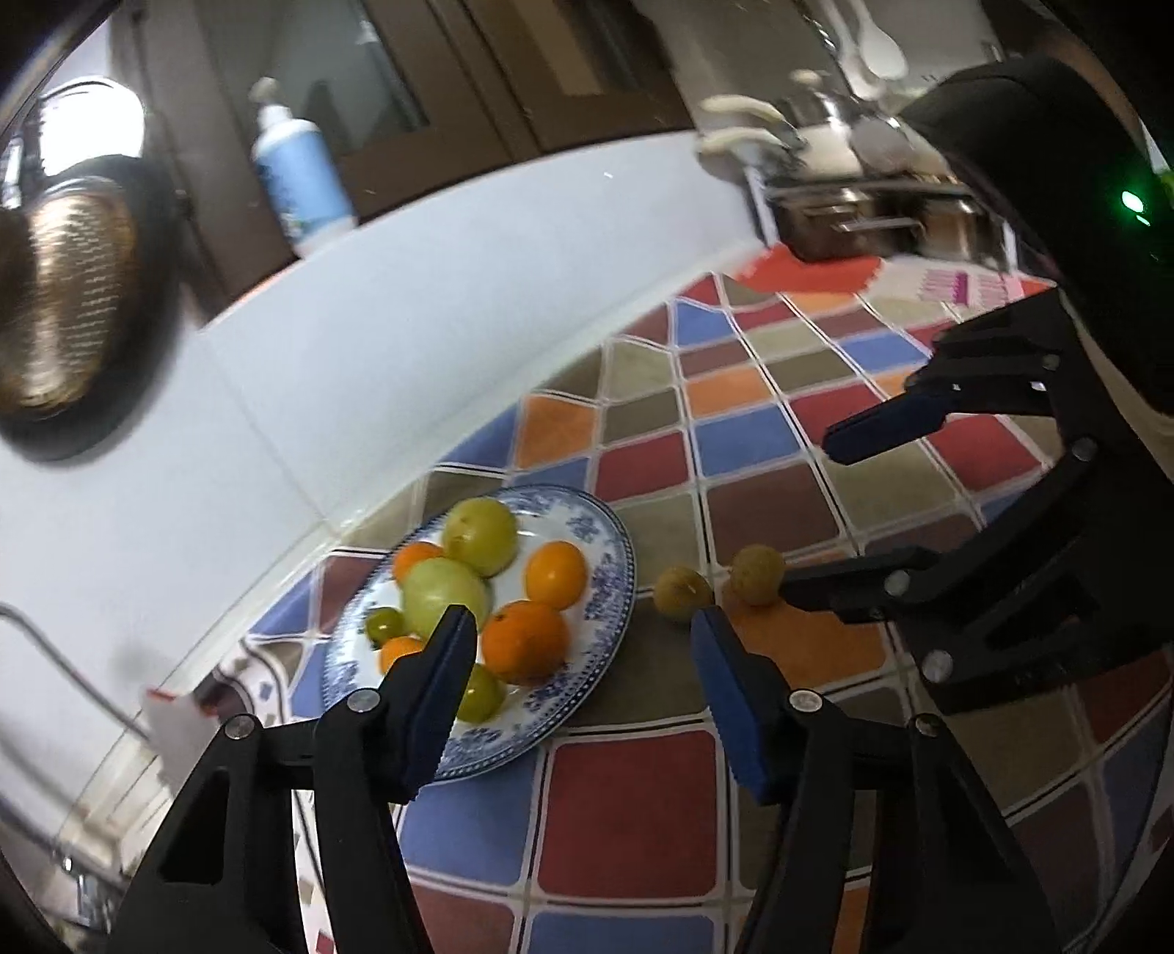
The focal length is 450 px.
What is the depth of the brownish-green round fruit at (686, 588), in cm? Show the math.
Real size ≈ 2.5 cm
Edges: (658, 610), (702, 576)
Size in the image = √((702 - 658)² + (610 - 576)²) = 56 px
Depth = focal length · real size / size in the image = 450 · 2.5 / 56 = 20.1 cm
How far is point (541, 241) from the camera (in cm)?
38.5
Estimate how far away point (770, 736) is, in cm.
6.7
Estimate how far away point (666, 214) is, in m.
0.48
